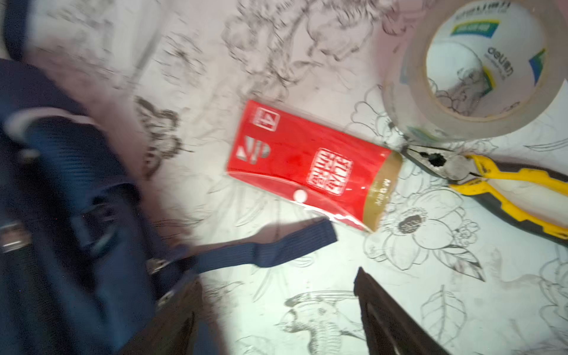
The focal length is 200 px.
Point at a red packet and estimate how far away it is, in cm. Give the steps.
Location: (307, 166)
Edge pixels: (235, 138), (390, 195)
Span in pixels = sqrt((390 - 235)^2 + (195 - 138)^2) = 165 px
Actual span ≈ 16.4 cm
Distance from the camera = focal length * actual span / span in pixels = 200 * 16.4 / 165 = 19.9 cm
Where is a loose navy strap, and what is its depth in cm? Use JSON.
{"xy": [264, 245], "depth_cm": 21.2}
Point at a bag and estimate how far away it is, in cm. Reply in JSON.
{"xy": [61, 215], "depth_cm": 16.5}
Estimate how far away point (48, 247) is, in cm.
16.0
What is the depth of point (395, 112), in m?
0.183
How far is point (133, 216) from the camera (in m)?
0.172
